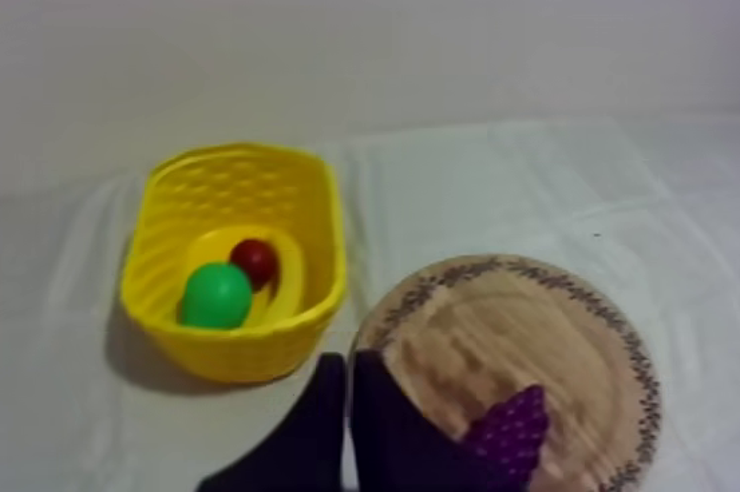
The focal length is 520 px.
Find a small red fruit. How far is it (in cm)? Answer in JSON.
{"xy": [254, 261], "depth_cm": 54.5}
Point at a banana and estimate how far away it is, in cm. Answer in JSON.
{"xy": [288, 282], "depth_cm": 54.7}
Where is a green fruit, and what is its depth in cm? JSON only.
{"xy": [217, 296], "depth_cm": 47.5}
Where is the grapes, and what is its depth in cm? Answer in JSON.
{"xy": [511, 429], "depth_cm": 42.7}
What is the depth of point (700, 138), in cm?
72.4
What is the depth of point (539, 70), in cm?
70.4
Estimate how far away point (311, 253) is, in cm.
56.0
